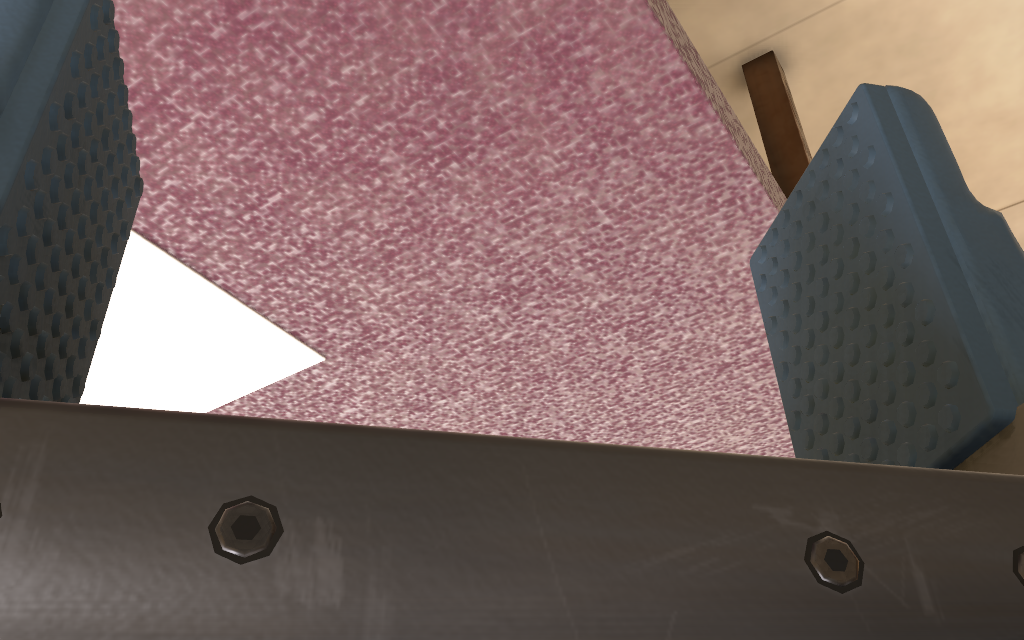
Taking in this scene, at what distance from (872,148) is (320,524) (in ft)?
0.289

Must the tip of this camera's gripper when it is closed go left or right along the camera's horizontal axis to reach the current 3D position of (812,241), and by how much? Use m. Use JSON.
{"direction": "right", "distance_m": 0.047}

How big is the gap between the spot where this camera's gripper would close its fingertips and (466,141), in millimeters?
418

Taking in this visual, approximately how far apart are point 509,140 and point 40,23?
17.77 inches

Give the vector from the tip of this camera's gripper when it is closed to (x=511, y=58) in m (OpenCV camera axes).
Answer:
(0.004, -0.115, 0.364)

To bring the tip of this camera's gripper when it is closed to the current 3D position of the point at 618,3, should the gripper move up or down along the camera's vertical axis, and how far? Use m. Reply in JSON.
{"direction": "up", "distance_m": 0.136}

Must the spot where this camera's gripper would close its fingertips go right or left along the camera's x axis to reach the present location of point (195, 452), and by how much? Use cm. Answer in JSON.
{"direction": "left", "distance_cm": 1.8}

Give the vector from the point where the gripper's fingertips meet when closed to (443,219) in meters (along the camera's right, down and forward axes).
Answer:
(-0.040, -0.039, 0.463)

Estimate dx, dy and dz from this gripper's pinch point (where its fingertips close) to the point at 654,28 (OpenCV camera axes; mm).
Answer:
(79, -127, 351)

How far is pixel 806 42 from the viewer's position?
1.356m

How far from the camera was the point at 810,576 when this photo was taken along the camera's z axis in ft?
0.224

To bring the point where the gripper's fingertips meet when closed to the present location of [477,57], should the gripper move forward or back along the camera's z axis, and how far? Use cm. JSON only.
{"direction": "forward", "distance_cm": 36.2}

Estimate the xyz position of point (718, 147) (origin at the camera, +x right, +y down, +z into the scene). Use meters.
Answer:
(0.124, -0.103, 0.548)

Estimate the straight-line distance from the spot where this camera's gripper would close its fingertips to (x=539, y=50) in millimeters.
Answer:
379

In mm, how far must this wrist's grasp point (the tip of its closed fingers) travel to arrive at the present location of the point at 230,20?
389

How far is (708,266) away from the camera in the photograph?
637 millimetres

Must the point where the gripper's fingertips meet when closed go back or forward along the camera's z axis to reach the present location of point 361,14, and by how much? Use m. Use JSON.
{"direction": "forward", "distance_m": 0.339}

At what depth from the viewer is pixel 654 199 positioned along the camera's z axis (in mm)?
582

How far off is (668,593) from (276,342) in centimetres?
65.3

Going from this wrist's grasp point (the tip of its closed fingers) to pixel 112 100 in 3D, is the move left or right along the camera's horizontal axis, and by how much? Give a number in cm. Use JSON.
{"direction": "left", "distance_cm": 4.5}
